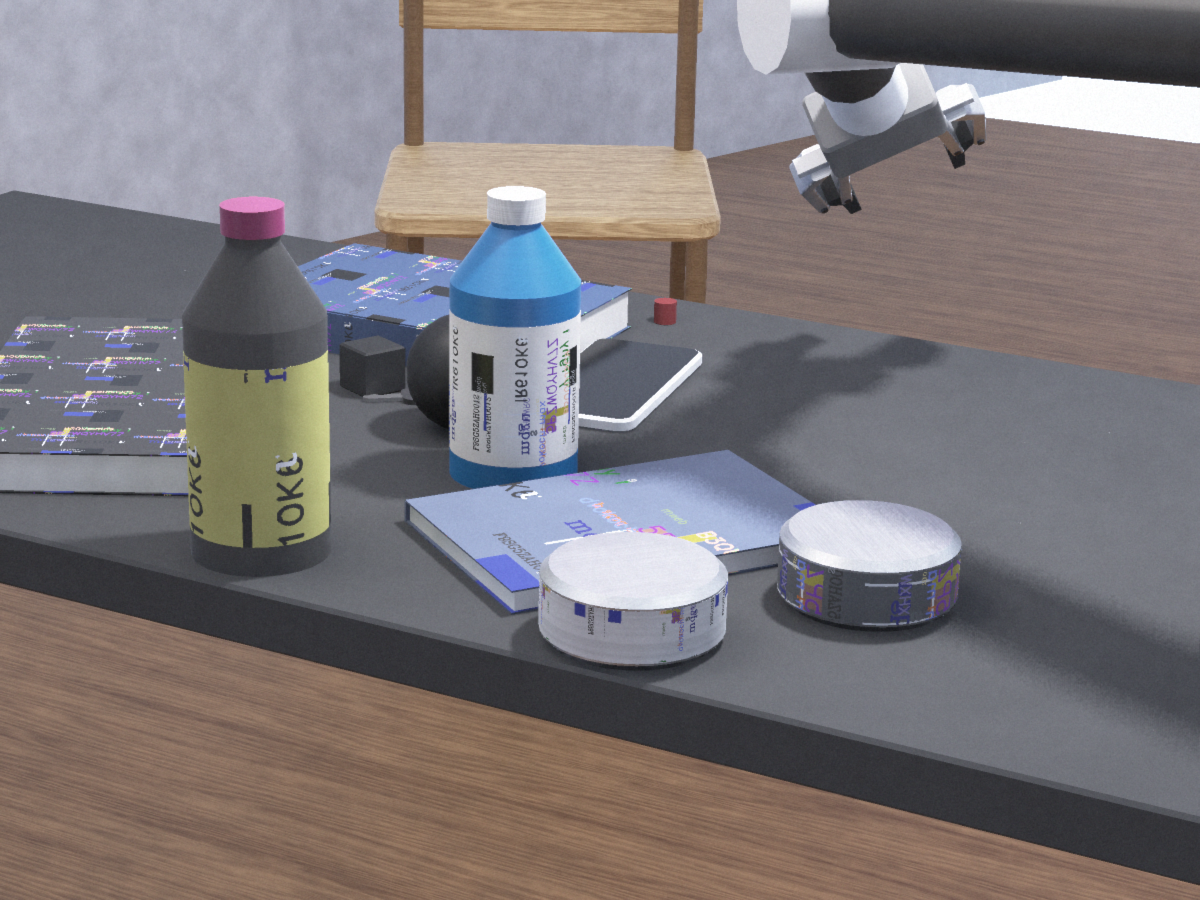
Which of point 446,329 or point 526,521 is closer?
point 526,521

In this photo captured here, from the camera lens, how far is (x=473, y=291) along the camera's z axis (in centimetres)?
124.5

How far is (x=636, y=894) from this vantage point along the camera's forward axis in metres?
2.40

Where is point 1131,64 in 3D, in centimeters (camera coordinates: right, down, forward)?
(23.7, -17.2, 108.6)

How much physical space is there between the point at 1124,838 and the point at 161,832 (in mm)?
1674

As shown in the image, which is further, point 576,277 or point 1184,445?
point 1184,445

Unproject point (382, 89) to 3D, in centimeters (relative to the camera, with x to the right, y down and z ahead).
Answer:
(-41.7, -69.2, 467.7)

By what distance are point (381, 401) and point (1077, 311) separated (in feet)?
10.19

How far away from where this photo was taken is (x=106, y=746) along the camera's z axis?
2672 millimetres

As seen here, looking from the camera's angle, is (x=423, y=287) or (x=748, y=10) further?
(x=423, y=287)

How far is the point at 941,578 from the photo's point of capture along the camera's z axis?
1.12 meters

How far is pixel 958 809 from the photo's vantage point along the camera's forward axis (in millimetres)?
1005

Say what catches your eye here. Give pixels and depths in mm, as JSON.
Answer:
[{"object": "bottle", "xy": [514, 350], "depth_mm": 1247}, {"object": "phone", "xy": [628, 381], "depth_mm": 1429}]

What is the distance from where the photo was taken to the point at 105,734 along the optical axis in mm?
2700

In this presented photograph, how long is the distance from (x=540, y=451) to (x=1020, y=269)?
3.45 m

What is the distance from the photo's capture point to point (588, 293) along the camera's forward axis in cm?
153.6

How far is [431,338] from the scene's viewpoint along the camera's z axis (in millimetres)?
1336

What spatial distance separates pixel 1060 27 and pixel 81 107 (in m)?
3.30
